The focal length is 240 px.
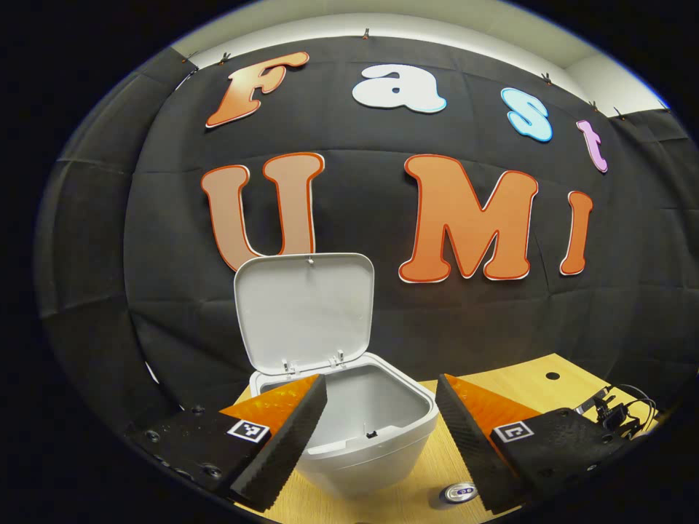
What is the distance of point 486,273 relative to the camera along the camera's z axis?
514 mm

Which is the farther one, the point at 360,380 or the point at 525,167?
the point at 525,167

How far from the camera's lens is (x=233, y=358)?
0.63 m

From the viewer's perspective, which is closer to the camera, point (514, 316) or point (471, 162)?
point (471, 162)

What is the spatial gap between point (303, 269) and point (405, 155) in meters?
0.38

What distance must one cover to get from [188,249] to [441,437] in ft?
2.79

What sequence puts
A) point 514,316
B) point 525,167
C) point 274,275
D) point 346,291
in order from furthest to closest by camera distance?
point 514,316 > point 525,167 > point 346,291 > point 274,275

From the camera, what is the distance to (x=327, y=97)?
46.4 cm

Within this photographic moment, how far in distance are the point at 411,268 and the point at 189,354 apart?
2.451 ft

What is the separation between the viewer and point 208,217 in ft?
1.74

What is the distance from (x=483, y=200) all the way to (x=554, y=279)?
39.2 cm

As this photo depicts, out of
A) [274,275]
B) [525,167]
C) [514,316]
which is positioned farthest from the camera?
[514,316]

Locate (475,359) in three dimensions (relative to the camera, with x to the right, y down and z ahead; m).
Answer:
(0.397, 0.360, 0.608)

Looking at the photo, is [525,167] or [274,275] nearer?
[274,275]

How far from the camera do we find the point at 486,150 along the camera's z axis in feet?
1.50

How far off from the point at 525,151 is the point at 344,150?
20.03 inches

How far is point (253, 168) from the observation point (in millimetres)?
493

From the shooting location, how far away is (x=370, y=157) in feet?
1.57

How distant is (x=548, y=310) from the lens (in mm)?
545

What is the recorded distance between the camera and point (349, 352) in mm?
396

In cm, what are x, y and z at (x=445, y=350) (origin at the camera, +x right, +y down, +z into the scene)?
(27.6, 29.5, 59.4)

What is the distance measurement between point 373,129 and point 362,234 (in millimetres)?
291

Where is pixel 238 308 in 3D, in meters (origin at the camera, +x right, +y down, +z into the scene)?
(-0.154, 0.070, 0.289)
